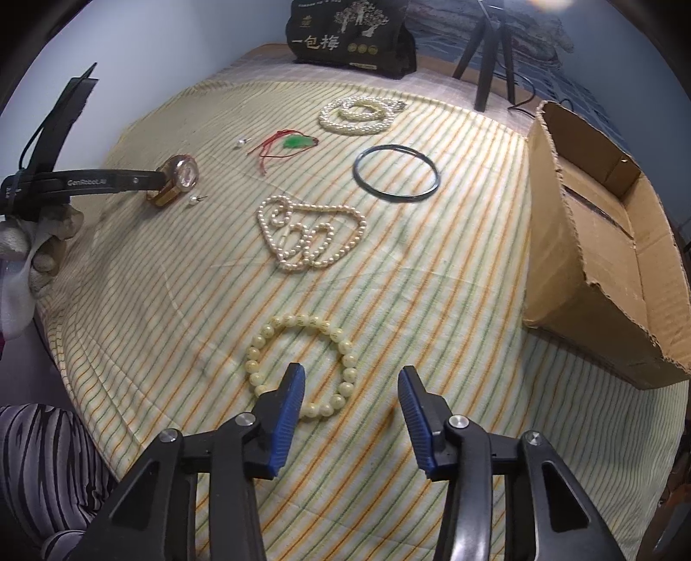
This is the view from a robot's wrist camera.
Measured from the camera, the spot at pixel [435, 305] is 5.9 inches away.
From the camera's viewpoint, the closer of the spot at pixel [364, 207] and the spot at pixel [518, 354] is the spot at pixel [518, 354].
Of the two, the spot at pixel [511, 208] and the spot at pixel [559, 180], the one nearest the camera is the spot at pixel [559, 180].
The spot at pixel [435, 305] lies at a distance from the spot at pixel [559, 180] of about 4.3 inches.
